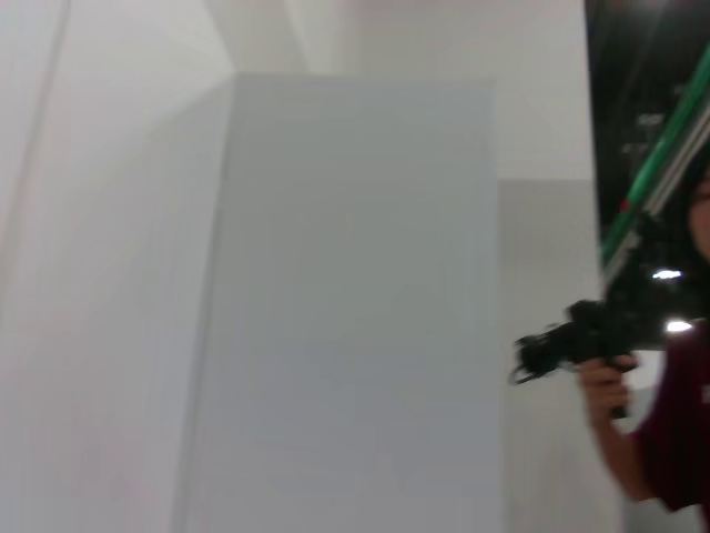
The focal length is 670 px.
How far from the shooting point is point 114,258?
0.660 metres

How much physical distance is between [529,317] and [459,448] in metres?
1.221

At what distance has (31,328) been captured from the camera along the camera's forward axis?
534 millimetres

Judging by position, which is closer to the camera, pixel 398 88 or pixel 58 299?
pixel 58 299

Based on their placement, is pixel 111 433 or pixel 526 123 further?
pixel 526 123

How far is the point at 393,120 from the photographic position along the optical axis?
97.9 centimetres

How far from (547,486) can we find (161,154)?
1450 mm

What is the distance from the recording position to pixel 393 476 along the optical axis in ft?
2.659

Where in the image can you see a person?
[666, 411]

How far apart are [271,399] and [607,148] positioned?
15.738 ft

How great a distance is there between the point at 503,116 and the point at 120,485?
1869mm

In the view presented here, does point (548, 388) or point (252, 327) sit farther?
point (548, 388)

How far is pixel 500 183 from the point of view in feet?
7.033

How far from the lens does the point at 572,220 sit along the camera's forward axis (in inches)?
81.08

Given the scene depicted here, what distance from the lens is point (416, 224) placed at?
0.918 metres

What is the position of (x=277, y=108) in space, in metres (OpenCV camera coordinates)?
(-0.102, -0.236, 0.992)

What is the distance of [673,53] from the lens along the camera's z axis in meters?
3.860

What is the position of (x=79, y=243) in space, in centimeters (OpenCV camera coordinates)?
(-23.6, -2.3, 59.8)
